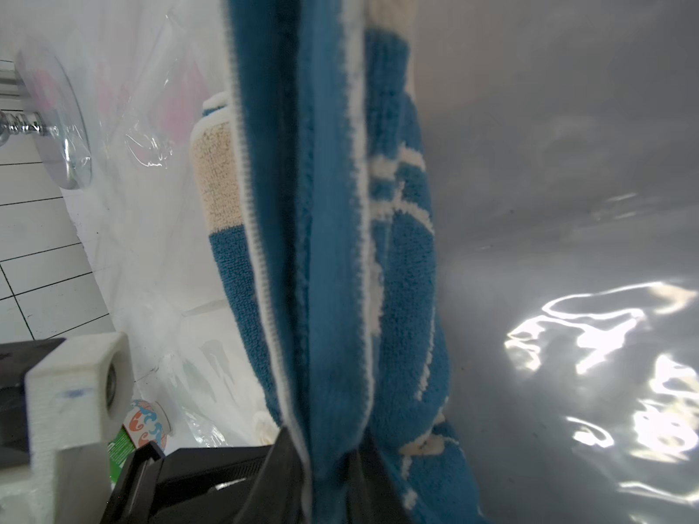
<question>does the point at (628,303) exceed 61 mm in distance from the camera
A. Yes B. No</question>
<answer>A</answer>
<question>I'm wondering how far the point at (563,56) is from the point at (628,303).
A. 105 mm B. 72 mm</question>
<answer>B</answer>
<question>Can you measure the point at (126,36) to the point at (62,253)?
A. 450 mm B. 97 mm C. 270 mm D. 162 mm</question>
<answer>A</answer>
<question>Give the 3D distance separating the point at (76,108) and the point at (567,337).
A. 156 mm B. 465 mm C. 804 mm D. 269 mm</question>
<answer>B</answer>
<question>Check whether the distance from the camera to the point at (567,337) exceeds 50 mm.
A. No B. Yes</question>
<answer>B</answer>
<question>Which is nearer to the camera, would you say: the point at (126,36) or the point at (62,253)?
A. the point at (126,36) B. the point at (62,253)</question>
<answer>A</answer>
